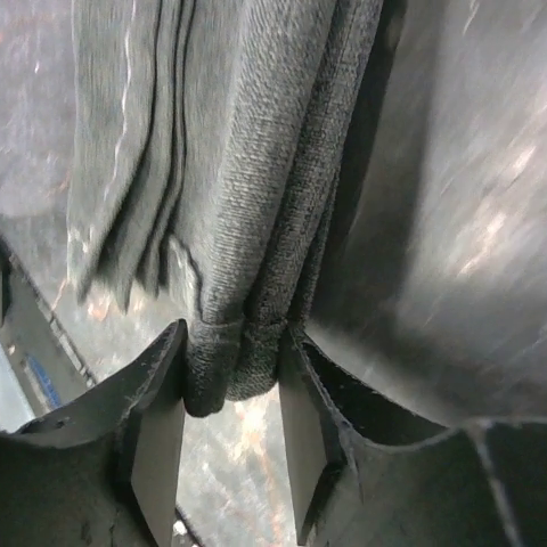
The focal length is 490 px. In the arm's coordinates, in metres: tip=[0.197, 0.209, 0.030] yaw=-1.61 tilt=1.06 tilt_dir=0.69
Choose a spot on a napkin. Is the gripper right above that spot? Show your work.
Napkin: at (259, 171)
Spot straight below the gripper: (287, 317)
Gap right in the image ≈ 0.024 m, ignoring height (the point only appears left of the landing spot because of the viewpoint)
Gap up in the image ≈ 0.046 m
Image right, in the arm's axes = (cos(yaw), sin(yaw)) = (cos(-1.61), sin(-1.61)) = (-0.039, -0.999)
Image up, in the arm's axes = (-sin(yaw), cos(yaw)) = (0.999, -0.039)
Move = gap right × image right + gap up × image up = 0.024 × (-0.039, -0.999) + 0.046 × (0.999, -0.039) = (0.045, -0.026) m
New position = tip + move = (0.197, 0.209) + (0.045, -0.026) = (0.242, 0.183) m
Length of the move = √(0.045² + (-0.026)²) = 0.052 m
Lined up (within 0.02 m)? 0.052 ≥ 0.02, so no
